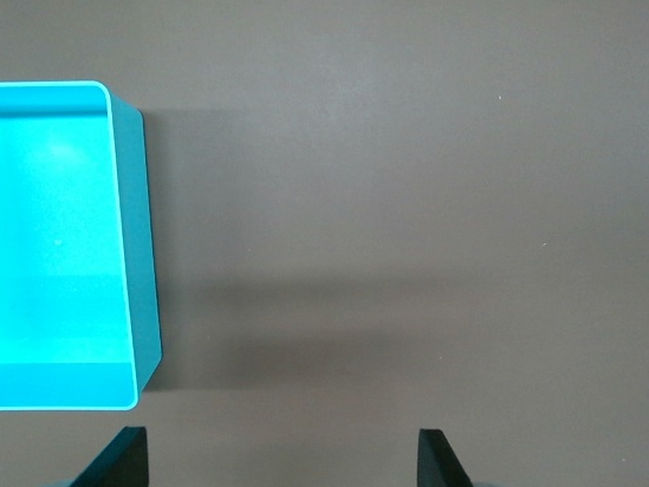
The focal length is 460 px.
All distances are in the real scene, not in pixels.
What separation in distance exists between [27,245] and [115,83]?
0.217m

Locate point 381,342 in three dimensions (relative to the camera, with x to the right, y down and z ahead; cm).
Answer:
(6.9, 12.1, 55.6)

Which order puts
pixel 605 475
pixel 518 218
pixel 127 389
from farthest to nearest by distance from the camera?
pixel 605 475, pixel 518 218, pixel 127 389

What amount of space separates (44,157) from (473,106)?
1.596 ft

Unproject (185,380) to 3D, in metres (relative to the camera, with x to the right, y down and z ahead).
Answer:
(-0.175, 0.171, 0.561)

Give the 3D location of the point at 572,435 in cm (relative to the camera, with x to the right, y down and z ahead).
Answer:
(31.8, 24.7, 57.9)

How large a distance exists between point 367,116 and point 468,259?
202 millimetres

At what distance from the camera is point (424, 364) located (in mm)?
561

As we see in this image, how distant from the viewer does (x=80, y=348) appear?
0.552 meters

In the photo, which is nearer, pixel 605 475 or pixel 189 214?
pixel 189 214

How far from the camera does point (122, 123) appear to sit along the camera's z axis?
44.4 centimetres

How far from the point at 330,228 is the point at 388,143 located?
0.378 ft

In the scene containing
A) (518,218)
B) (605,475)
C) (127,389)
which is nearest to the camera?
(127,389)

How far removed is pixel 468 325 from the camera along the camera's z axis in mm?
554

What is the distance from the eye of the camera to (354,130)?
51.6 centimetres

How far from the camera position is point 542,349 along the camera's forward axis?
55.9 centimetres

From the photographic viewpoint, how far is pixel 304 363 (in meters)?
0.559

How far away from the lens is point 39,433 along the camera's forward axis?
570 millimetres

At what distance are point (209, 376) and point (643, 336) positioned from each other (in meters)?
0.535

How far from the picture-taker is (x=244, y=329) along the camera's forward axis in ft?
1.808

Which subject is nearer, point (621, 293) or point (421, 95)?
point (421, 95)

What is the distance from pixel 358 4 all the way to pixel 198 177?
0.837 feet

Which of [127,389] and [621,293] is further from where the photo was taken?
[621,293]
